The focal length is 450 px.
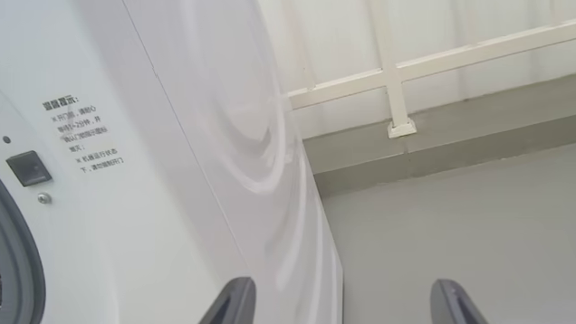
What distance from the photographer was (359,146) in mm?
1059

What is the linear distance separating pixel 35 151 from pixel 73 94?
0.06 metres

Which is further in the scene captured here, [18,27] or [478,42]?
[478,42]

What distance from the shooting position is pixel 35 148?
11.31 inches

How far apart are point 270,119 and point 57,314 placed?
0.927 ft

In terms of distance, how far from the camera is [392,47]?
97.1 cm

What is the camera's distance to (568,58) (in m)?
1.03

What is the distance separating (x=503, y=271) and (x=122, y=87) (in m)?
0.62

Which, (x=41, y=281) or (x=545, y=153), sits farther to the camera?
(x=545, y=153)

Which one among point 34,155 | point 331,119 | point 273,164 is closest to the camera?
point 34,155

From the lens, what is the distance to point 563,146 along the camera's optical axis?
913 mm

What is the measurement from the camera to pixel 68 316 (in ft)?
1.16

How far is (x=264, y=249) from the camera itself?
39.4 centimetres

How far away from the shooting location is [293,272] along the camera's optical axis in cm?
46.2

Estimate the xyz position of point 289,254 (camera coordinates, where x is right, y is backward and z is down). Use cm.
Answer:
(0.1, -46.3, 9.8)

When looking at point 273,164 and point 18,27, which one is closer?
point 18,27

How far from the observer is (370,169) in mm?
987

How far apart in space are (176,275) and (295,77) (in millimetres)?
803

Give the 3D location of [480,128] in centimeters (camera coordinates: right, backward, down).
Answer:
(42.3, -96.2, -7.5)

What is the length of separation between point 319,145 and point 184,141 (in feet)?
2.75

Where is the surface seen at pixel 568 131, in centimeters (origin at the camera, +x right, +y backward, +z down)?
(59.9, -91.4, -6.8)

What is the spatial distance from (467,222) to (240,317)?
789 mm

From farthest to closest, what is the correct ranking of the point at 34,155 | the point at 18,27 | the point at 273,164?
1. the point at 273,164
2. the point at 34,155
3. the point at 18,27
